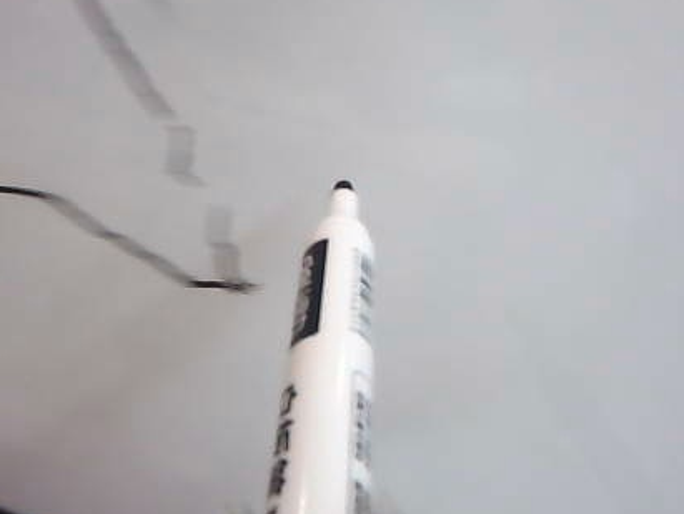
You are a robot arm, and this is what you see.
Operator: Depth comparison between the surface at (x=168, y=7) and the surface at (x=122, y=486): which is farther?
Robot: the surface at (x=122, y=486)
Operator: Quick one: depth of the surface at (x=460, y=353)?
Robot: ~251 millimeters
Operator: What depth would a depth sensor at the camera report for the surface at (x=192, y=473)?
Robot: ~312 millimeters
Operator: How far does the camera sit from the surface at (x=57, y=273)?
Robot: ~289 millimeters
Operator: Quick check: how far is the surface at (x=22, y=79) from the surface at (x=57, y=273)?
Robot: ~73 millimeters
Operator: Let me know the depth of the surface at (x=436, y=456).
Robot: ~272 millimeters
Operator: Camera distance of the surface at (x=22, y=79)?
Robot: ~258 millimeters
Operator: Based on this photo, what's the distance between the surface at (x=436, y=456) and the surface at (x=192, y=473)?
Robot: ~104 millimeters
